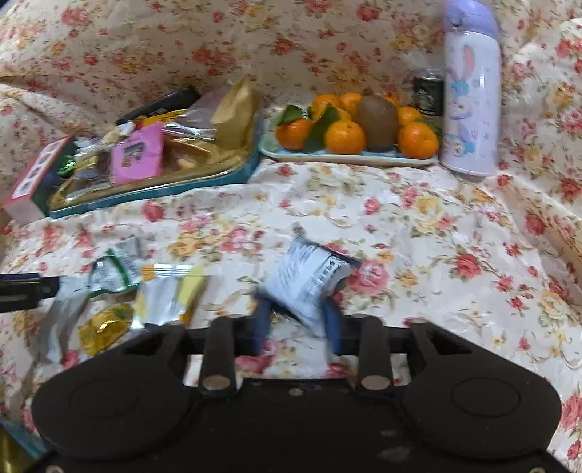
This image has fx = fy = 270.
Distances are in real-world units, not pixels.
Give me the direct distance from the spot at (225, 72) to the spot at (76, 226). About 273 millimetres
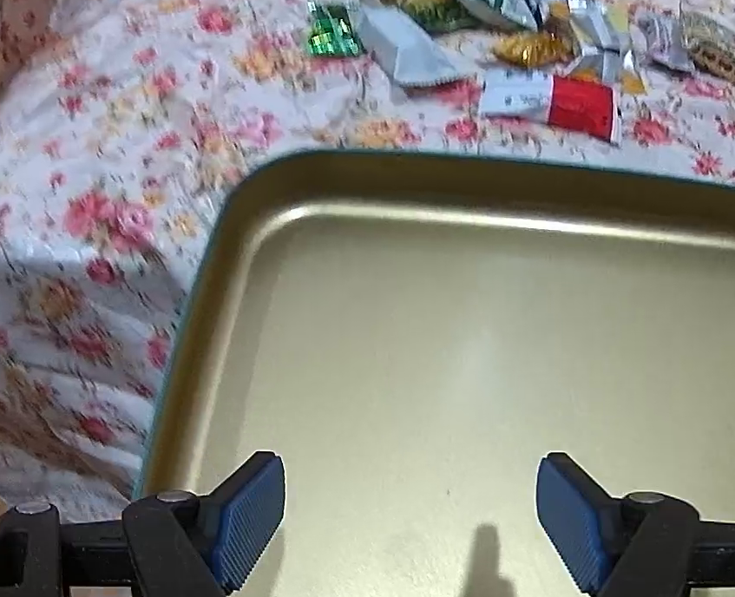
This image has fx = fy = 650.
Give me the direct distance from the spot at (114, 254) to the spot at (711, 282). About 275 millimetres
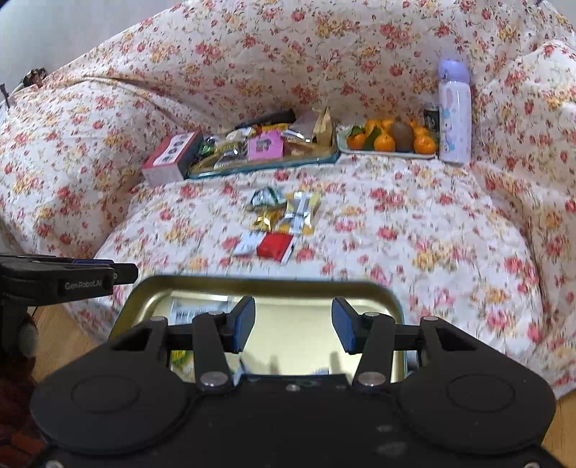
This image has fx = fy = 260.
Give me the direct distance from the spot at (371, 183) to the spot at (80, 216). About 540 millimetres
